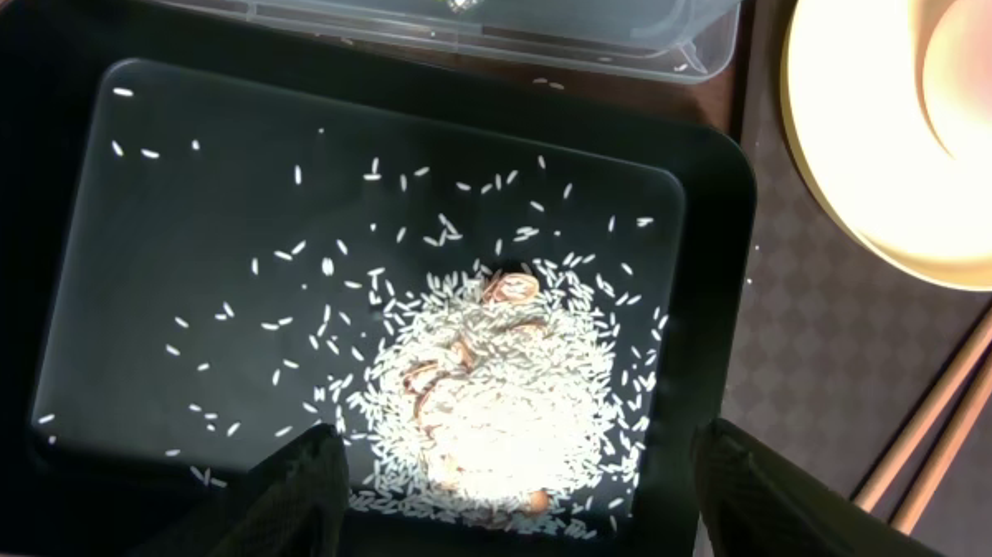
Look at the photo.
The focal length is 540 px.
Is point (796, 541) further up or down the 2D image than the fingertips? down
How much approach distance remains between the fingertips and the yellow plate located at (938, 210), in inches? ~6.6 in
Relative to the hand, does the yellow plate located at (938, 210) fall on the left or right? right
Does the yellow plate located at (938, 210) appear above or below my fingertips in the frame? above
